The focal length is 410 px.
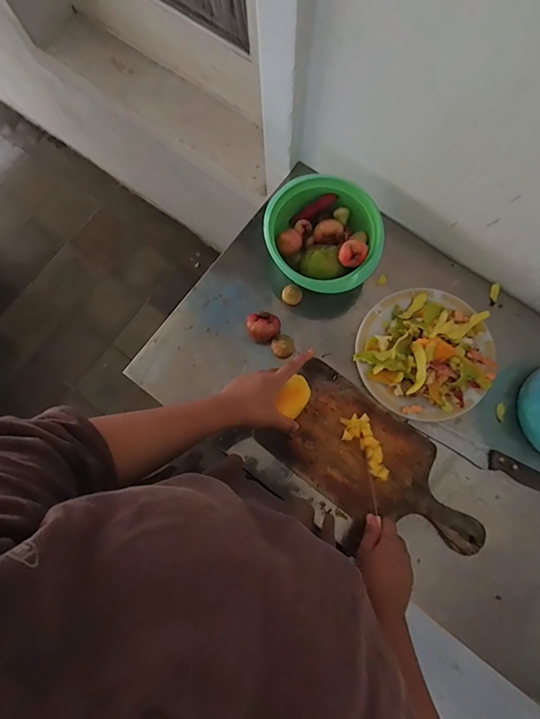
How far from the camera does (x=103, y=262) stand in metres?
1.592

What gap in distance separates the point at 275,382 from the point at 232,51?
719 mm

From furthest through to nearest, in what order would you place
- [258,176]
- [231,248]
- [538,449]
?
[258,176] > [231,248] > [538,449]

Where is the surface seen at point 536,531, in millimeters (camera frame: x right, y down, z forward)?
(408, 263, 617)

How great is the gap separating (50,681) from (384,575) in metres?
0.467

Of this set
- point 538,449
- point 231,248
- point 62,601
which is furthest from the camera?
point 231,248

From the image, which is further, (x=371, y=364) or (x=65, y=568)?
(x=371, y=364)

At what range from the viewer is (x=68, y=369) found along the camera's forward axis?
153.4 cm

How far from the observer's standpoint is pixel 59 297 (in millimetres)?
1568

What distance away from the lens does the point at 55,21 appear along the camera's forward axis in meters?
1.051

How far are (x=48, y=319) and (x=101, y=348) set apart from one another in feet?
0.734

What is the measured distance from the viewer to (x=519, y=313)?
684 millimetres

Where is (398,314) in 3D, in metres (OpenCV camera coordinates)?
(0.217, -0.077, 0.685)

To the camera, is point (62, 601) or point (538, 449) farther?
point (538, 449)

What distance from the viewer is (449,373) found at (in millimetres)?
642

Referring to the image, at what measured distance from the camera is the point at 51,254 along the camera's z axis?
5.216 feet

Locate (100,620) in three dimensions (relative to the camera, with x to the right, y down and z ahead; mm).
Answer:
(-76, 116, 183)

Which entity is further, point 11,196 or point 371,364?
point 11,196

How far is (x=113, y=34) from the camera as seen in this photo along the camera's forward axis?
3.117 feet

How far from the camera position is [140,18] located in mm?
902

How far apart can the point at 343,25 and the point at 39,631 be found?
2.118 feet

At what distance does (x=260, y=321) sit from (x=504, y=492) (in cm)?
47.0

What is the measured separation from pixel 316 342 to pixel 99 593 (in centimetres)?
56.5
